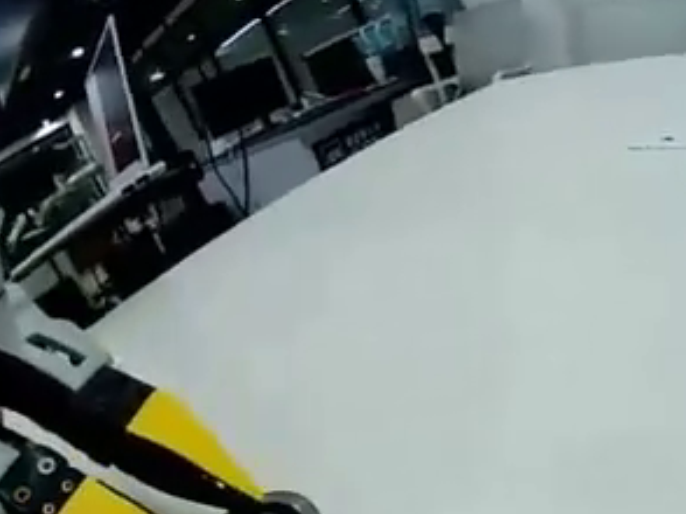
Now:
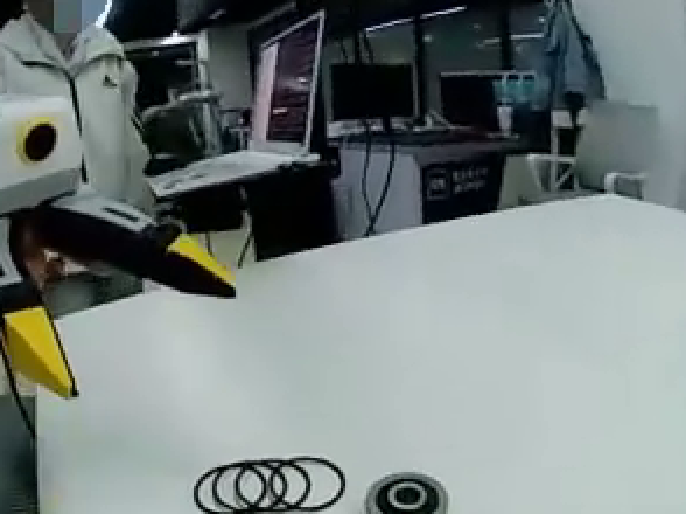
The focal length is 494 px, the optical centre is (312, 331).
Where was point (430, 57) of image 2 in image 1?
[289, 45]
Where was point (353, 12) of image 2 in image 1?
[201, 34]
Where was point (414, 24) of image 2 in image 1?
[263, 23]
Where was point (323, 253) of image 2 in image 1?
[196, 258]
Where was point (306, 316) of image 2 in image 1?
[171, 330]
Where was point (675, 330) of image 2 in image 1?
[615, 159]
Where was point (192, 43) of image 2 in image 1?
[66, 125]
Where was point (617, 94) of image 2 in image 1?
out of view
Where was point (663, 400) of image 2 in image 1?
[638, 234]
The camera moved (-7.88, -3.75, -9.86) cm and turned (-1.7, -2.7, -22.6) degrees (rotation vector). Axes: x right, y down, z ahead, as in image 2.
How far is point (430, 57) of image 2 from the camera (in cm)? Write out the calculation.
Same point in image 1: (289, 45)
Lens distortion: too large to triangulate
Estimated depth ≈ 361.7 cm
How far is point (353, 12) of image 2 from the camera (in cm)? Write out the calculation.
Same point in image 1: (201, 34)
Lens distortion: too large to triangulate
Estimated depth ≈ 382.3 cm
